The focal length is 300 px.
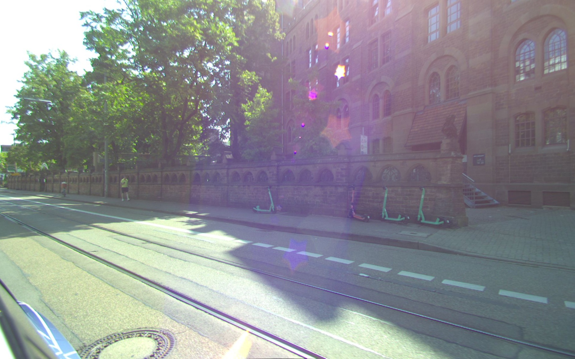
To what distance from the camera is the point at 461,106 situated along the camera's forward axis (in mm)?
16881

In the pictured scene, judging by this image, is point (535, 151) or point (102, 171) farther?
point (102, 171)

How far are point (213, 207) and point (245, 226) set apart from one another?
19.2ft

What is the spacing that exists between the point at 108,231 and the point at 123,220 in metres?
2.90

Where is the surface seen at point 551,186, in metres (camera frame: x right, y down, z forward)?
(11.93, 0.35, 13.29)

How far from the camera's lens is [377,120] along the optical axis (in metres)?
23.1

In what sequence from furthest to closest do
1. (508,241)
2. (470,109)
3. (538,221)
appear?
(470,109) → (538,221) → (508,241)

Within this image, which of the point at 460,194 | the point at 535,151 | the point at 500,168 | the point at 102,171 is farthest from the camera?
the point at 102,171

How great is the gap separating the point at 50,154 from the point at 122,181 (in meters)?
31.9

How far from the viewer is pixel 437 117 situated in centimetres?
1803

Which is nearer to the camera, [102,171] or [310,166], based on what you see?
[310,166]

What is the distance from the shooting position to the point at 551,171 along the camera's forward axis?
13449 millimetres

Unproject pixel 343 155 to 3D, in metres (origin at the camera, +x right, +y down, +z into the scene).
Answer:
(2.29, -0.84, 11.22)

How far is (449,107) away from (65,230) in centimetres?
1942

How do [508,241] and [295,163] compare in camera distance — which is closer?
[508,241]

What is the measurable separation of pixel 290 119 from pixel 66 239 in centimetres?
3050

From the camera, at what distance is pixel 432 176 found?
30.5ft

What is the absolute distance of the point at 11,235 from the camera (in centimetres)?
843

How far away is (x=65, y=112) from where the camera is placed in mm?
45709

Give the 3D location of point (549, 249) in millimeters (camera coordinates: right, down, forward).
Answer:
(5829, 1513, 6546)

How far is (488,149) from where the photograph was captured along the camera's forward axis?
15333 mm

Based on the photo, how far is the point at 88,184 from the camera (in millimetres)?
29469

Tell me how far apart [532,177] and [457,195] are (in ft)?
28.4
